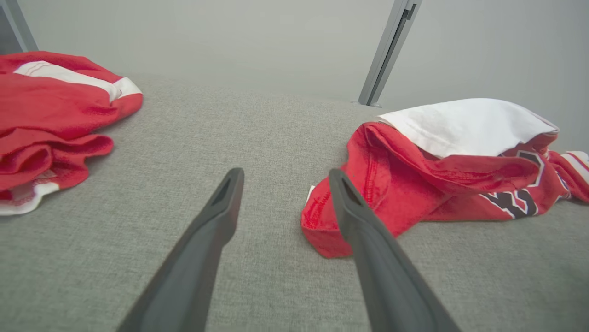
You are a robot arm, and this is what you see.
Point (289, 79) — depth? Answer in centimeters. 64.0 centimeters.
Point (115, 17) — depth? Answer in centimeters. 55.6 centimeters.
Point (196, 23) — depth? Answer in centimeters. 56.0 centimeters.
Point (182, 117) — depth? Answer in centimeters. 25.9 centimeters.
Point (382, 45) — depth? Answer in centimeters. 57.5 centimeters.
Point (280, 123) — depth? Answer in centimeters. 27.6 centimeters.
